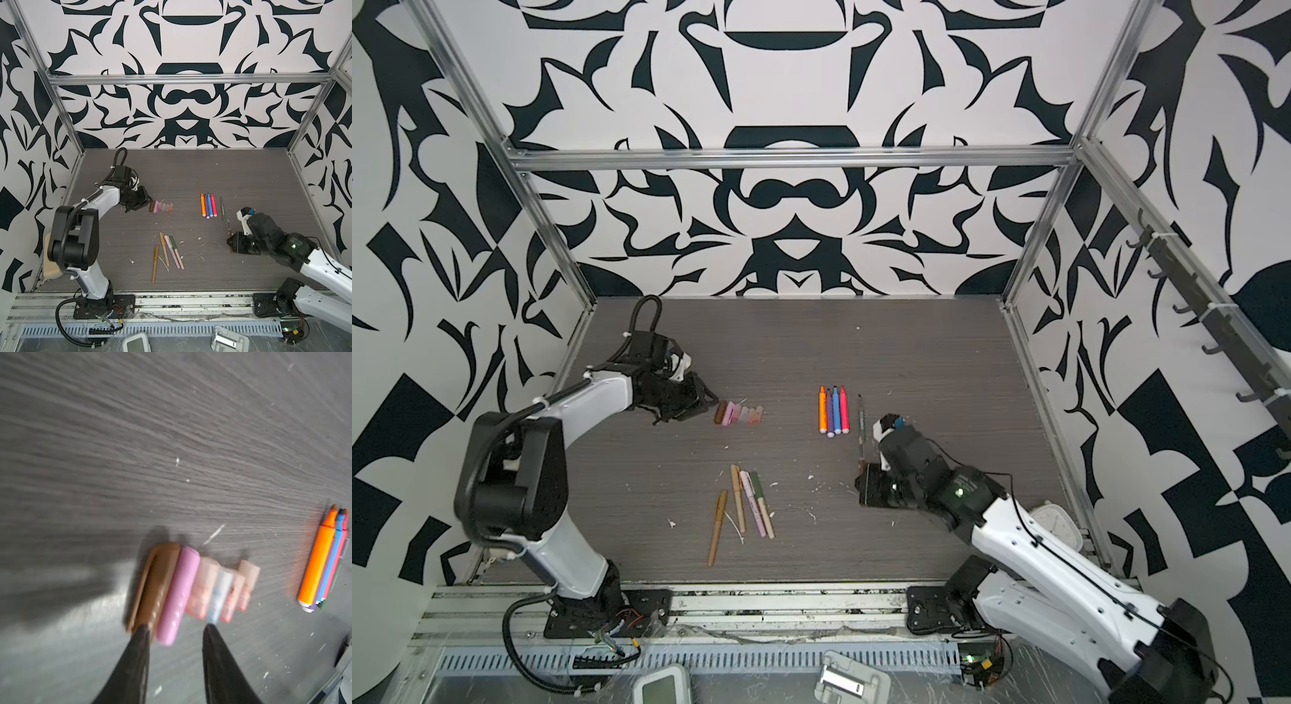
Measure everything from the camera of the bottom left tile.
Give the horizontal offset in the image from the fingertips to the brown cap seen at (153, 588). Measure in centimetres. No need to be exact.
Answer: Left 1 centimetre.
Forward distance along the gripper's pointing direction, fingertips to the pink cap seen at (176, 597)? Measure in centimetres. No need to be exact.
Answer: 3 centimetres.
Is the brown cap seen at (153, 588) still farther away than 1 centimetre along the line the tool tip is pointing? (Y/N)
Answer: Y.
